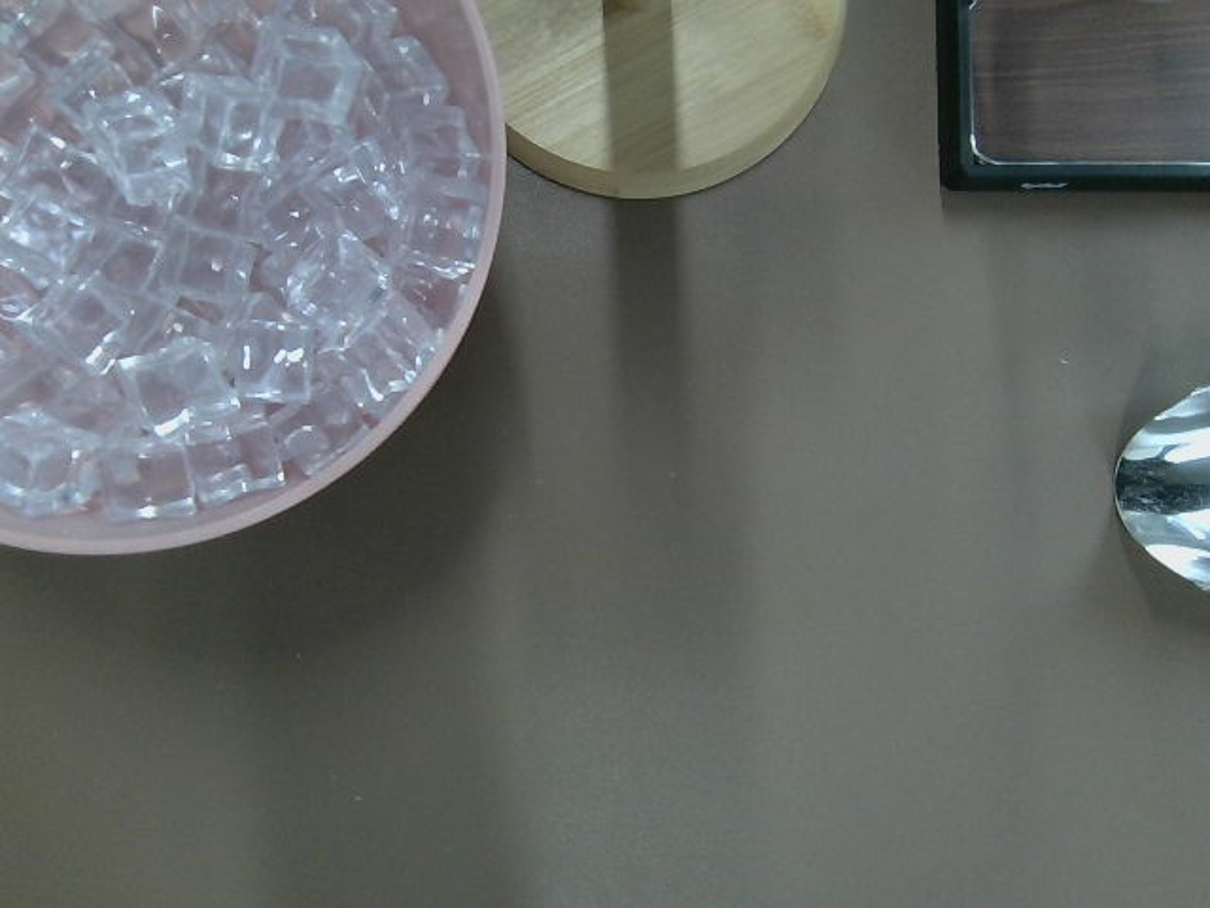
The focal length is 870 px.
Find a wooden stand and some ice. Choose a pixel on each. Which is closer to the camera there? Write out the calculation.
Wooden stand: at (636, 99), depth ≈ 31.4 cm
Ice: at (144, 471), depth ≈ 24.6 cm
Comparison: 24.6 < 31.4
Closer to the camera: ice
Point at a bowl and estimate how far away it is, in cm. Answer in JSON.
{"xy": [450, 301], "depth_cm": 23.7}
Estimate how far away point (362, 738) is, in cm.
31.4
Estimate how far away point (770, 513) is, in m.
0.321
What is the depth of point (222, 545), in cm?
31.5
